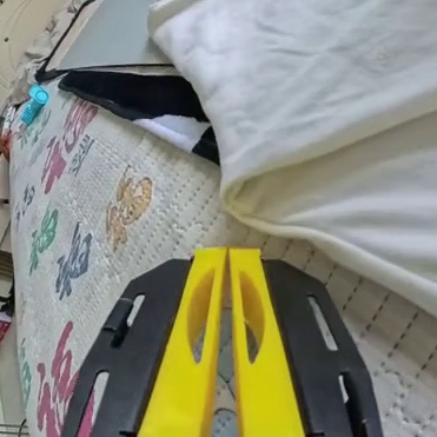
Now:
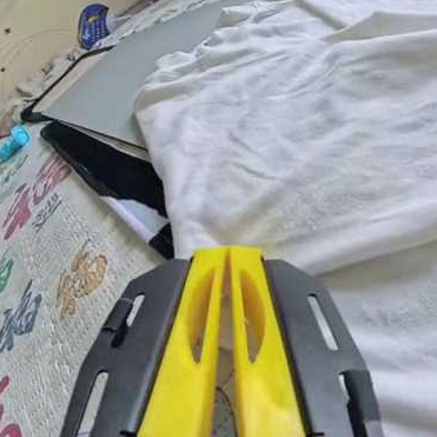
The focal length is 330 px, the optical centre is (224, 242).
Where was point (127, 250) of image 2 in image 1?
[171, 165]
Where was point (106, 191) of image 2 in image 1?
[137, 115]
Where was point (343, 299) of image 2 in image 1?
[419, 162]
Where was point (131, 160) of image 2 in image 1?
[157, 79]
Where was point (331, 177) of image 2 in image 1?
[380, 39]
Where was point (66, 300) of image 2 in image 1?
[117, 231]
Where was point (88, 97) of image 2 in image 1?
[99, 38]
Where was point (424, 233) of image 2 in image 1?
out of view
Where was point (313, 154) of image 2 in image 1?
[356, 20]
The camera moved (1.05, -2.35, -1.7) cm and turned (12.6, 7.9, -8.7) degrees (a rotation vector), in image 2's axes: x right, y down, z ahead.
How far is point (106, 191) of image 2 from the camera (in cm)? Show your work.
In image 1: (137, 115)
Lens distortion: too large to triangulate
Depth by eye ≈ 39.8 cm
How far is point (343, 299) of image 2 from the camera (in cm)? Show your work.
In image 1: (419, 162)
Lens distortion: too large to triangulate
Depth by eye ≈ 17.0 cm
